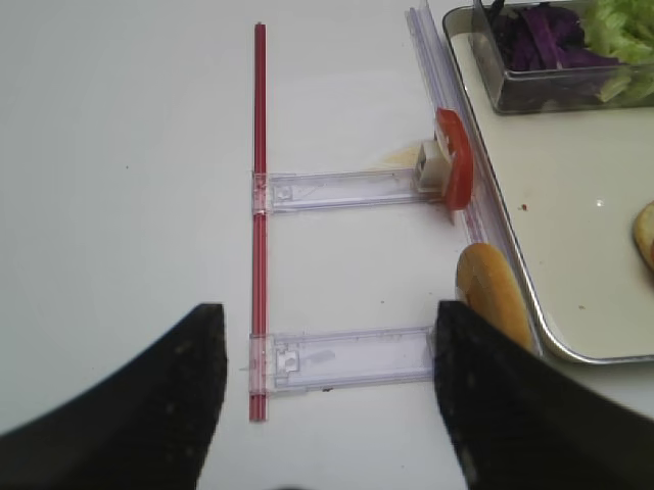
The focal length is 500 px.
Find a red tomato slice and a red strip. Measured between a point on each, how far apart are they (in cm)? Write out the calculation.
Red tomato slice: at (460, 186), depth ≈ 35.7 cm
Red strip: at (260, 240), depth ≈ 38.5 cm
Gap across the image ≈ 15.2 cm
Depth gap = 38.5 - 35.7 = 2.8 cm
Straight-line distance = √(gap across the image² + depth gap²) = √(15.2² + 2.8²) = 15.5 cm
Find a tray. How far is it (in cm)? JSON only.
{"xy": [573, 173], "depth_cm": 41.6}
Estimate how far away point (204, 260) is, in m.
0.376
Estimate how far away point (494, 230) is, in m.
0.386
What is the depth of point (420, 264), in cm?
37.1
